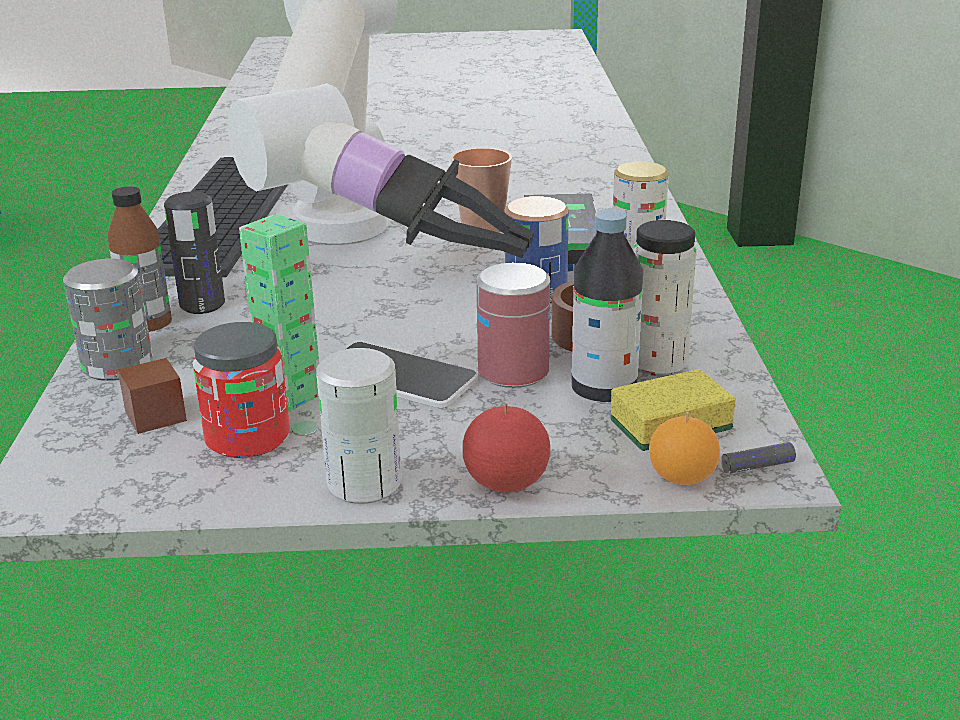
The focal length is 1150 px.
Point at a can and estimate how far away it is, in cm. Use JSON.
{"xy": [194, 252], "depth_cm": 130.3}
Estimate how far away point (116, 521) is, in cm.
98.3
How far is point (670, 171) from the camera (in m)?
3.982
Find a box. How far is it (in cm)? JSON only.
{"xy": [284, 297], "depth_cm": 108.9}
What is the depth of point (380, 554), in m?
2.279
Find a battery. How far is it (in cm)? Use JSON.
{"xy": [758, 457], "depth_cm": 102.7}
